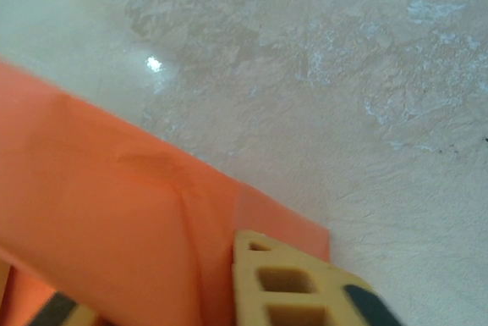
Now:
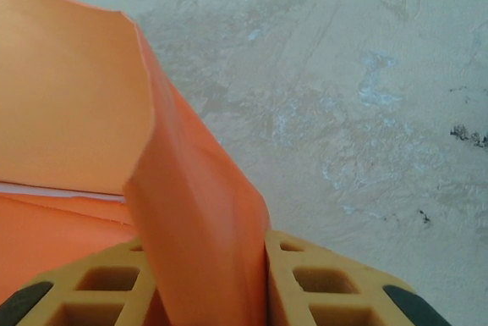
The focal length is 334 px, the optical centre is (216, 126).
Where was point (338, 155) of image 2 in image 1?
[383, 86]
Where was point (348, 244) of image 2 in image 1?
[395, 182]
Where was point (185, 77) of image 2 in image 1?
[216, 28]
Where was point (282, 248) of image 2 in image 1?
on the gripper
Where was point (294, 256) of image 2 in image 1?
on the gripper
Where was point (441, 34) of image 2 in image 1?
out of view
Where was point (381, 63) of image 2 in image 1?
out of view
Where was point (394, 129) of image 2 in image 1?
[453, 45]
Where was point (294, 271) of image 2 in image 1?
on the gripper
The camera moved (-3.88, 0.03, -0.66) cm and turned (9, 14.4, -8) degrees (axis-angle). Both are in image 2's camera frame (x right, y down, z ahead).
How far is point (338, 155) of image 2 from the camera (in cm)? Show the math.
Match in image 1: (383, 86)
Lens distortion: small
Corrected for the turn = (383, 86) rotated by (-9, -14.4, 8) degrees = (288, 156)
Shift in x = 288 - 338 = -50 px
Pixels from centre = 288 - 216 = 72 px
Depth = (focal length * move right - pixels from centre * move ahead) / shift = (334 * (-3.88) - 72 * (-0.66)) / (-50) = (-1295.92 - (-47.52)) / (-50) = -1248.4 / (-50) = 25.0 cm
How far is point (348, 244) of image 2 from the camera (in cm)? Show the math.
Match in image 1: (395, 182)
Lens distortion: small
Corrected for the turn = (395, 182) rotated by (-9, -14.4, 8) degrees = (291, 248)
Shift in x = 291 - 348 = -57 px
Pixels from centre = 291 - 216 = 75 px
Depth = (focal length * move right - pixels from centre * move ahead) / shift = (334 * (-3.88) - 75 * (-0.66)) / (-57) = (-1295.92 - (-49.5)) / (-57) = -1246.42 / (-57) = 21.9 cm
